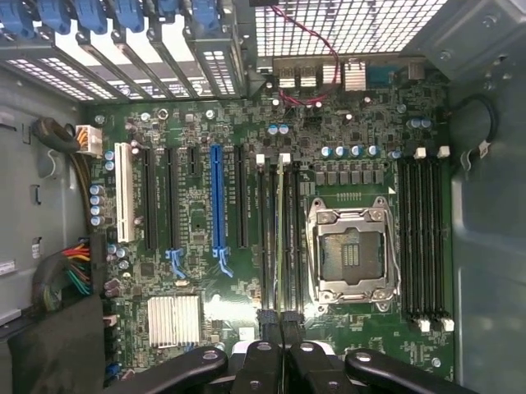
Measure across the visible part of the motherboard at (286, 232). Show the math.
Actual size ≈ 31.2 cm
Edges: (108, 241), (450, 225)
Size in the image = √((450 - 108)² + (241 - 225)²) = 342 px
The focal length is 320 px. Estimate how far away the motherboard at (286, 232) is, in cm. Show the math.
Depth = focal length × actual size / size in the image = 320 × 31.2 / 342 = 29.2 cm
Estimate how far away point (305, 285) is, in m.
0.293
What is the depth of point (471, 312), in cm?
27.1
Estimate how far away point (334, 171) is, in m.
0.291
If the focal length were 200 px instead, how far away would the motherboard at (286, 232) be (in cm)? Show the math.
Depth = focal length × actual size / size in the image = 200 × 31.2 / 342 = 18.2 cm
